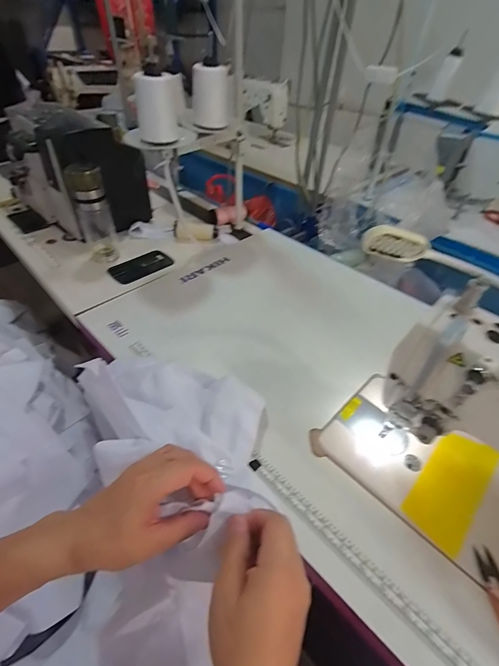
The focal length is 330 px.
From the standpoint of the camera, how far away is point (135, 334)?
23.90 inches

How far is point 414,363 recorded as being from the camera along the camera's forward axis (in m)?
0.34

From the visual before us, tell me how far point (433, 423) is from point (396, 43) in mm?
860

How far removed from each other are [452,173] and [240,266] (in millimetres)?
835

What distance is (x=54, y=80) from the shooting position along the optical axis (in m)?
1.53

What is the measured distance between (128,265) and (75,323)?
0.20 m

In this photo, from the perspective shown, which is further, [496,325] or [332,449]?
[332,449]

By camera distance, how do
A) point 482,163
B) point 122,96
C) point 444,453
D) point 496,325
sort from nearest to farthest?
1. point 496,325
2. point 444,453
3. point 482,163
4. point 122,96

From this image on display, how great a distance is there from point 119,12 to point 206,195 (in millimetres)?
1471

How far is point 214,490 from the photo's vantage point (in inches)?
13.00

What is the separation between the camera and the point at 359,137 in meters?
0.90

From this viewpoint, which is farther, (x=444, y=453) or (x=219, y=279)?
(x=219, y=279)

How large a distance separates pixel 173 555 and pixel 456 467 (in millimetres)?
370

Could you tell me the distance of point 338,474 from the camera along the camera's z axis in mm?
534

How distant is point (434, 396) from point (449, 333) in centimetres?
8.8

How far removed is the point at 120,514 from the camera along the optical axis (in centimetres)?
28.5

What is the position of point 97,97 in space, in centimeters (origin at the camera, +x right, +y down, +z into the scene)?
(-73.3, -113.6, 161.1)

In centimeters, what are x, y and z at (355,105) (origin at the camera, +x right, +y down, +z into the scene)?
(26.6, -57.0, 83.6)

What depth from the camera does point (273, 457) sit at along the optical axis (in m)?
0.56

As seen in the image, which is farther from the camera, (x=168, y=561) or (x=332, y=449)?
(x=332, y=449)

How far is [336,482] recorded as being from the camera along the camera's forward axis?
534 mm

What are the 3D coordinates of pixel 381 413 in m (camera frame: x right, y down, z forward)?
(0.198, 0.120, 0.500)

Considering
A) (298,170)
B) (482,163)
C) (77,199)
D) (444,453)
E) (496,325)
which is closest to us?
(496,325)
